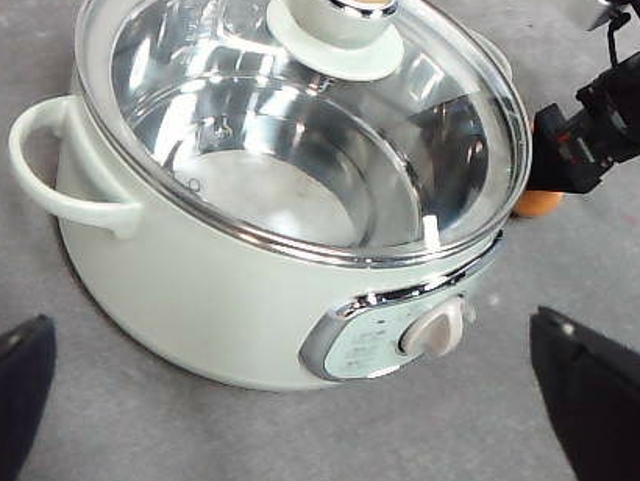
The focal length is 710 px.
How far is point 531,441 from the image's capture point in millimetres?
435

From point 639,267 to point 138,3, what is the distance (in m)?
0.418

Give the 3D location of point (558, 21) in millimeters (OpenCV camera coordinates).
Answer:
(259, -239, 769)

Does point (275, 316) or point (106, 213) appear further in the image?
point (275, 316)

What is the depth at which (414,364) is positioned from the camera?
0.442m

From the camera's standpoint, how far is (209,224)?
0.287m

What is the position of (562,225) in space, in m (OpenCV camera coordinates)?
(0.189, -0.012, 0.563)

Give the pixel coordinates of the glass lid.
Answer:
(298,97)

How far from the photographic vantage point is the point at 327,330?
0.321 m

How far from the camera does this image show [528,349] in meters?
0.477

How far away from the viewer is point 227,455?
1.225 ft

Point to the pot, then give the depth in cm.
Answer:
[252, 285], 30.3 cm

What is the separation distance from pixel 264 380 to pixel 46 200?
0.141 m

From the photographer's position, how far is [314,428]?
397 mm

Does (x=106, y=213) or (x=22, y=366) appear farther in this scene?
(x=106, y=213)

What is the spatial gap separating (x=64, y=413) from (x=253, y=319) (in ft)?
0.389

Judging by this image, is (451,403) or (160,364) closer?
(160,364)

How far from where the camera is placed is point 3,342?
0.378 feet

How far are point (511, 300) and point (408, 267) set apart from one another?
0.707ft

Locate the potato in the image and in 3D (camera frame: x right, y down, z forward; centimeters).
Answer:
(539,203), at (16.4, -2.8, 53.9)
